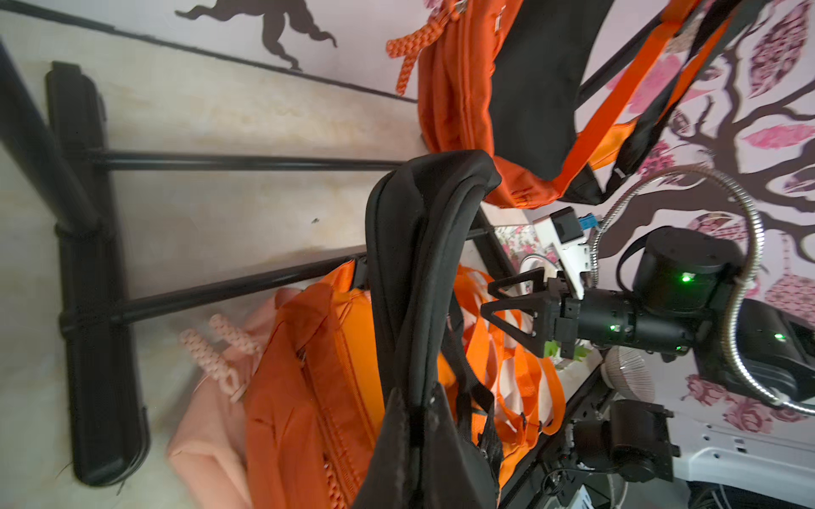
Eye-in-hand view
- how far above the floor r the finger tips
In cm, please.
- 26.8 centimeters
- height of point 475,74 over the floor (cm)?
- 26.9 centimeters
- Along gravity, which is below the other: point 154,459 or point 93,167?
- Point 154,459
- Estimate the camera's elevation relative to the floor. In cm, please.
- 36.0 centimeters
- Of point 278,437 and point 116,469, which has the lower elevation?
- Point 116,469
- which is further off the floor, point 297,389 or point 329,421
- Point 297,389
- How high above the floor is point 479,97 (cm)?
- 25.9 centimeters
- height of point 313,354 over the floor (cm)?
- 6.4 centimeters
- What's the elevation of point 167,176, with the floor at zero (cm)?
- 0.0 centimeters
